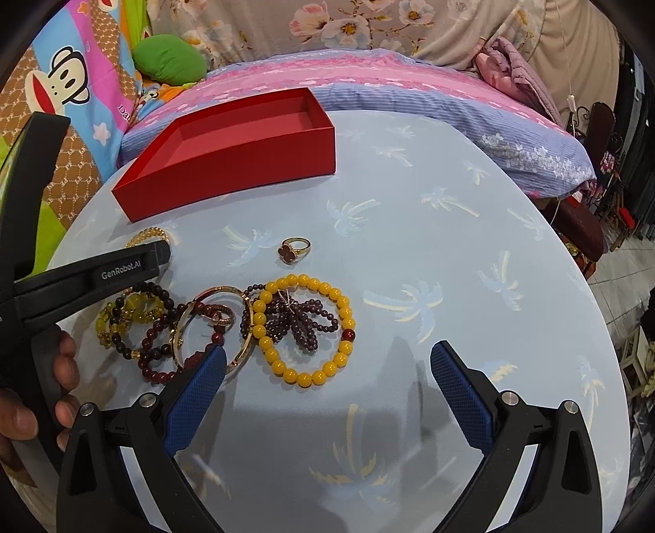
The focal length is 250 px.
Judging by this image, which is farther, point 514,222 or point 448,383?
point 514,222

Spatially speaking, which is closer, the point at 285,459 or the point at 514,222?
the point at 285,459

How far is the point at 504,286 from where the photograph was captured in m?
0.152

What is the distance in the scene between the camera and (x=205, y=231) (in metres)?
0.199

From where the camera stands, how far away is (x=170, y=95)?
0.543 m

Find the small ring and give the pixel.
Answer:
(294, 248)

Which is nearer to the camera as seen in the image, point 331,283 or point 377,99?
point 331,283

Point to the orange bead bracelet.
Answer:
[305,328]

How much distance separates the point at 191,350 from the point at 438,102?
0.547 m

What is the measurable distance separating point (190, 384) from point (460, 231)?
8.07 inches

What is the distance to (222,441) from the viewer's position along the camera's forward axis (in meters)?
0.105

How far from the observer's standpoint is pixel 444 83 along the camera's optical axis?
20.27 inches

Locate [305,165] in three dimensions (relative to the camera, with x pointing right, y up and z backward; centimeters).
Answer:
(-2.2, 10.4, -22.4)

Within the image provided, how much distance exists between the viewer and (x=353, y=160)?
0.836 feet

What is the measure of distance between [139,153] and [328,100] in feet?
1.411

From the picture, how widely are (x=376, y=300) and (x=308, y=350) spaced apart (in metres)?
0.051

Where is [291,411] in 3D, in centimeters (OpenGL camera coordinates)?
(-1.9, -6.9, -11.6)

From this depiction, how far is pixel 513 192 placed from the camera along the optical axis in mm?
223

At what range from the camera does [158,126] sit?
1.237ft
